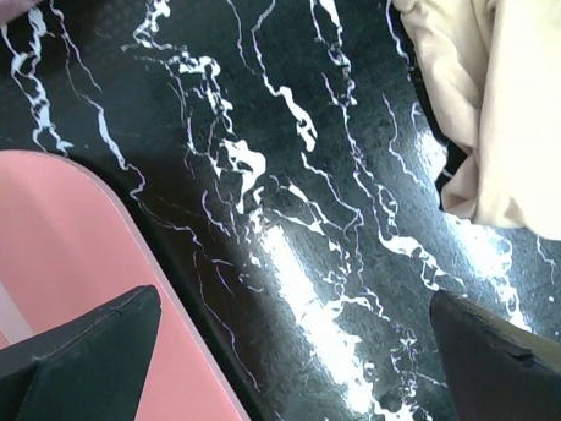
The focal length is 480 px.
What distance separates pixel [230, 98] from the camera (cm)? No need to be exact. Approximately 38 cm
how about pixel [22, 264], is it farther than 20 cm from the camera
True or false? True
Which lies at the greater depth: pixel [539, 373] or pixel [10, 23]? Pixel [10, 23]
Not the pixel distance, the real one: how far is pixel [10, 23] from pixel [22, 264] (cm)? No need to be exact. Approximately 19 cm
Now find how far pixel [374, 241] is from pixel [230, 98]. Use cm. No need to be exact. Approximately 16 cm
